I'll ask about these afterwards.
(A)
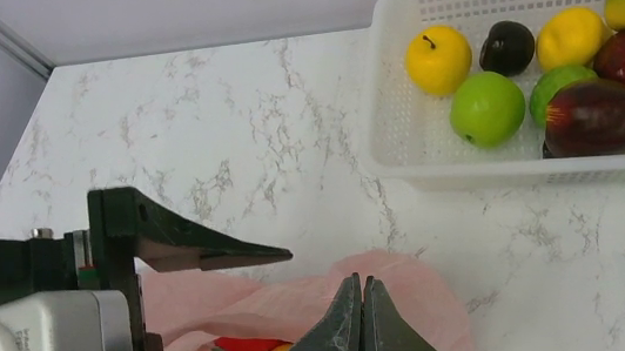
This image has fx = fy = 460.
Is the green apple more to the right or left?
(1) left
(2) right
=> 2
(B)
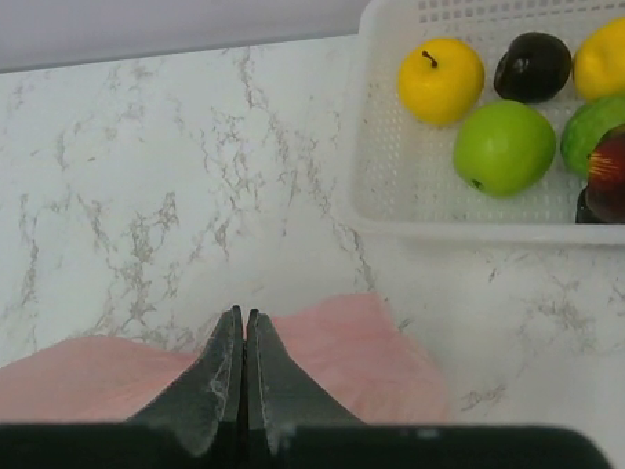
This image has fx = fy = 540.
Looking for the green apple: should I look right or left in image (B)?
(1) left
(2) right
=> 2
